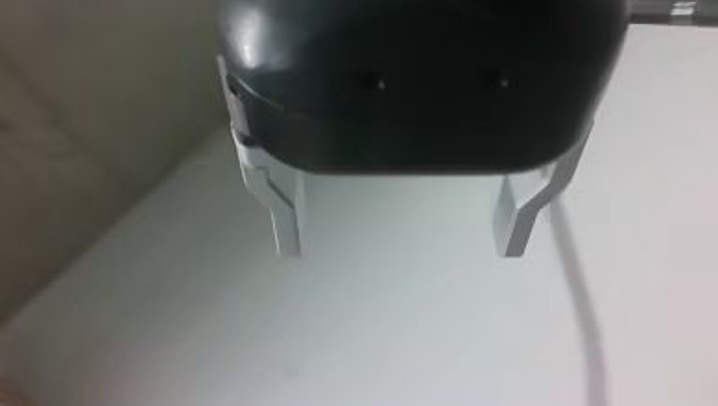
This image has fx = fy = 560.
Which is at less depth: the spot at (440, 395) or the spot at (144, 292)?
Answer: the spot at (440, 395)
Looking at this photo, what's the depth of the spot at (486, 381)?
Answer: about 3.4 feet
Now determine: the spot at (318, 275) or the pale wall seen at (421, 355), which is farther from the camera?
Answer: the spot at (318, 275)
Check whether the spot at (408, 379) lies at a greater depth than the spot at (80, 130). Reply YES or NO.
Answer: NO
Tell me how far into the scene the spot at (331, 205) sits, measured from the camera.
Answer: about 5.2 feet
Any idea how far the pale wall seen at (421, 355) is from the spot at (144, 292)?
Answer: about 3.1 feet
